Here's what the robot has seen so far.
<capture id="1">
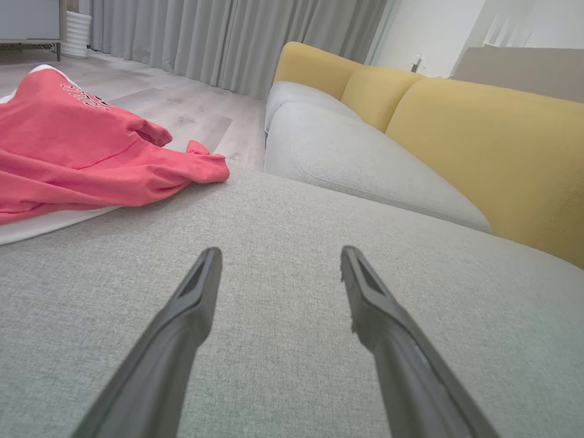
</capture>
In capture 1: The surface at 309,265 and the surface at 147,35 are 4.00 meters apart.
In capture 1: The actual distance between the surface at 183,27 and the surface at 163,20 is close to 0.22 meters.
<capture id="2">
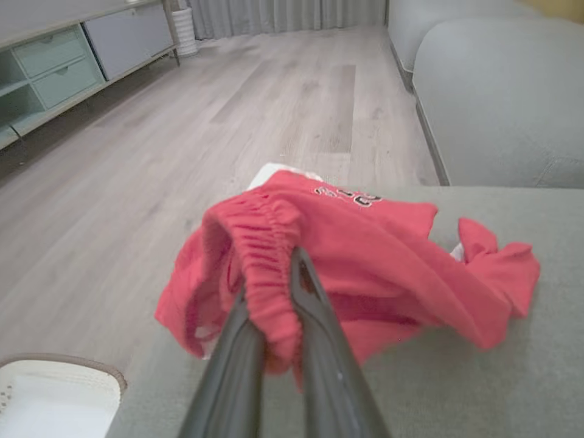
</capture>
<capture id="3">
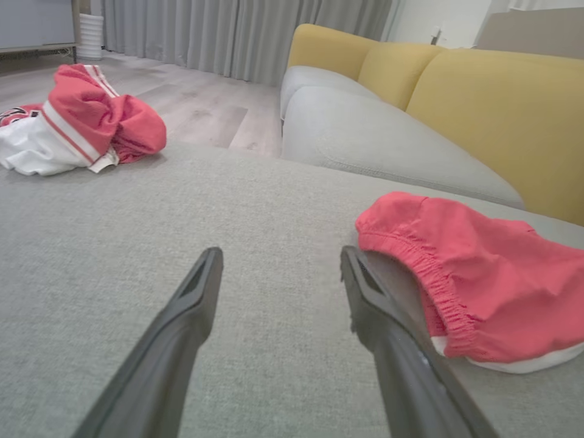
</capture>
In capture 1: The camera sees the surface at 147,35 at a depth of 3.27 meters.
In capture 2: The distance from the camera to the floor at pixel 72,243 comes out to 0.94 meters.
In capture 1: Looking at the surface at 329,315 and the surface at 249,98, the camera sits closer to the surface at 329,315.
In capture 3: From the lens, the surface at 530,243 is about 0.27 meters away.
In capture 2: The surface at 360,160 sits 1.15 meters from the camera.
